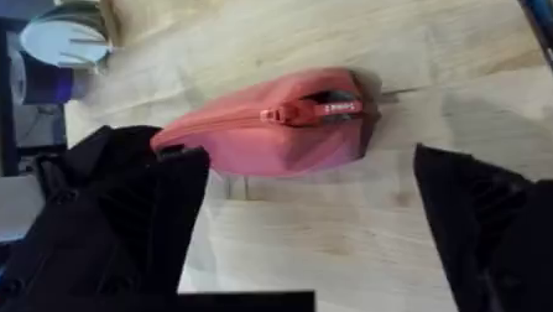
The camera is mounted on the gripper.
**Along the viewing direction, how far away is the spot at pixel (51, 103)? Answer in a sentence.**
The depth of the spot at pixel (51, 103) is 832 millimetres.

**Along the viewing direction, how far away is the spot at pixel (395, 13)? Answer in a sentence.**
The depth of the spot at pixel (395, 13) is 338 millimetres.

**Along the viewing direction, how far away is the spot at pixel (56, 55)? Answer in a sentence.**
The depth of the spot at pixel (56, 55) is 725 millimetres.

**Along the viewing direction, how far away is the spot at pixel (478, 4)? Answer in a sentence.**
The depth of the spot at pixel (478, 4) is 288 millimetres.

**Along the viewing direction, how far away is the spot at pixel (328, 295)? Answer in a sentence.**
The depth of the spot at pixel (328, 295) is 429 millimetres.

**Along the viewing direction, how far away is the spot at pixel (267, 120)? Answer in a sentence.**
The depth of the spot at pixel (267, 120) is 334 millimetres.

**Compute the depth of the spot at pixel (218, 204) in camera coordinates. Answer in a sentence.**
The scene depth at the spot at pixel (218, 204) is 553 millimetres.

